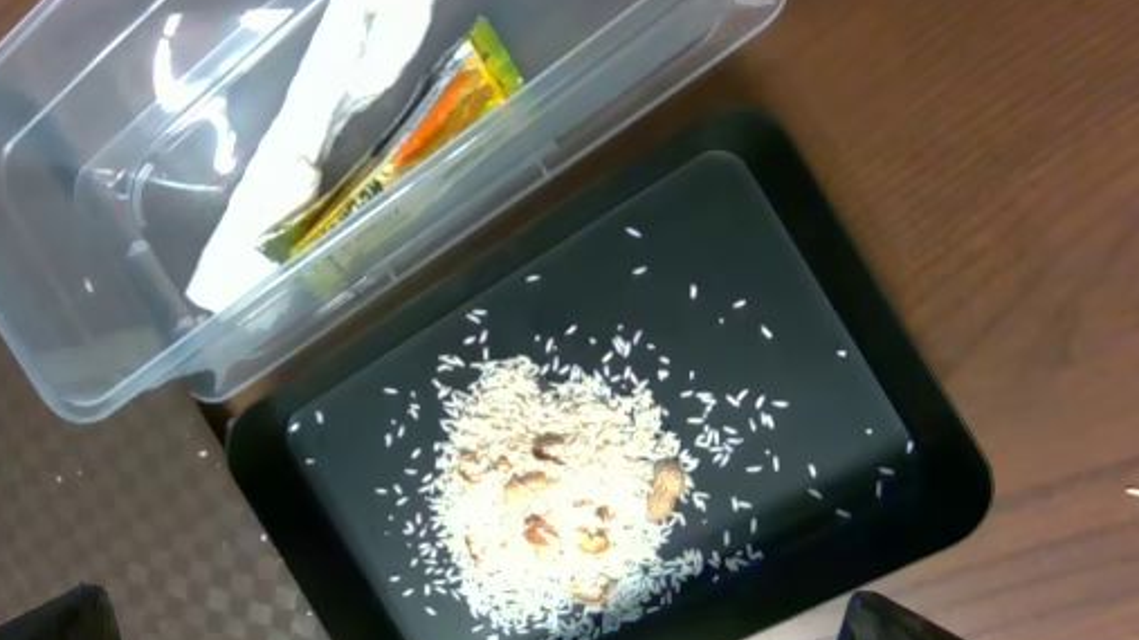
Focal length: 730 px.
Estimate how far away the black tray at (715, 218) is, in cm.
32.0
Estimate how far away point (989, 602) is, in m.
0.298
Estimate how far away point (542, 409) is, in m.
0.332
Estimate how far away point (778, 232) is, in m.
0.301
